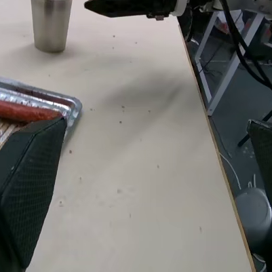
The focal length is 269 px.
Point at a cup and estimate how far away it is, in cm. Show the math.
Location: (51, 17)
Opposite edges: (32, 18), (69, 18)
Apparent span = 69 - 32 = 37 px
Real span ≈ 5.4 cm
Distance = focal length · real span / apparent span = 269 · 5.4 / 37 = 39.3 cm
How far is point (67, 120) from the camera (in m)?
0.29
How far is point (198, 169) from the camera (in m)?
0.28
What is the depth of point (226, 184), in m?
0.28
